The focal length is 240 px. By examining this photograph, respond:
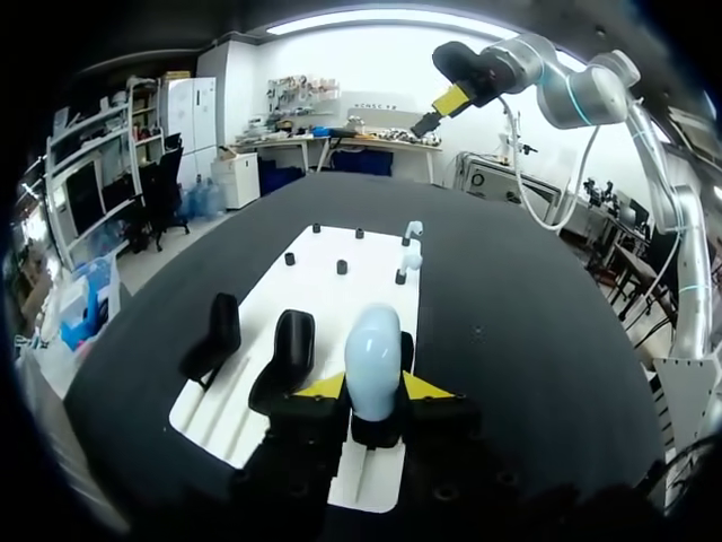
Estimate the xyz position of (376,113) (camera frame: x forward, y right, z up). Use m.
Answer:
(2.413, -0.020, 2.126)

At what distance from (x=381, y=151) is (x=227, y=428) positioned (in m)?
2.90

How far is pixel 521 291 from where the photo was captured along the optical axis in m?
0.26

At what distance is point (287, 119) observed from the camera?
2.61m

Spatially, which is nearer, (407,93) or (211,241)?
(211,241)

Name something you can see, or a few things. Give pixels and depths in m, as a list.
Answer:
- earbud case (372, 356): 0.094 m

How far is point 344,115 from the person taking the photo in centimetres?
251.2

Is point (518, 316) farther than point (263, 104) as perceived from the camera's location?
No

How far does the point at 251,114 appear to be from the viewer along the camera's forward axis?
255.8 cm

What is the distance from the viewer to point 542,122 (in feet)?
6.01

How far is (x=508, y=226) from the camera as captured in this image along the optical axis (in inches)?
17.38

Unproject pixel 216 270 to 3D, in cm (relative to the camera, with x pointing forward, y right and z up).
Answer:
(24.4, -19.9, 1.7)

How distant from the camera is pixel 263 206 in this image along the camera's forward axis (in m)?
0.41

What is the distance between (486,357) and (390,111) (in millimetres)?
3095

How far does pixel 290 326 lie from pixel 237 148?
3561mm

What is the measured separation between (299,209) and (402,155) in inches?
106.55

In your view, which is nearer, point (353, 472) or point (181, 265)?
point (353, 472)

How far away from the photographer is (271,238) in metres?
0.31
